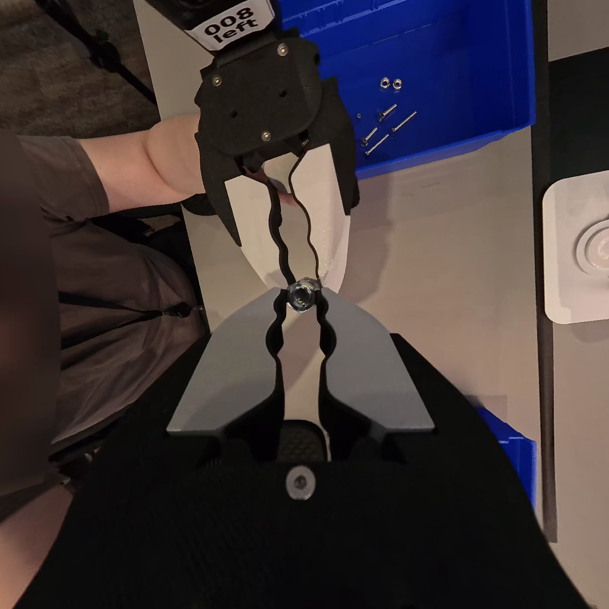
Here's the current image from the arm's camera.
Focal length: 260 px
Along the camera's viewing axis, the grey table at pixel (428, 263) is 43.3 cm out.
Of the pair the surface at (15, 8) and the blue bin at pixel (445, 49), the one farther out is the surface at (15, 8).
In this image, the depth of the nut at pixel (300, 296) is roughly 14.1 cm.
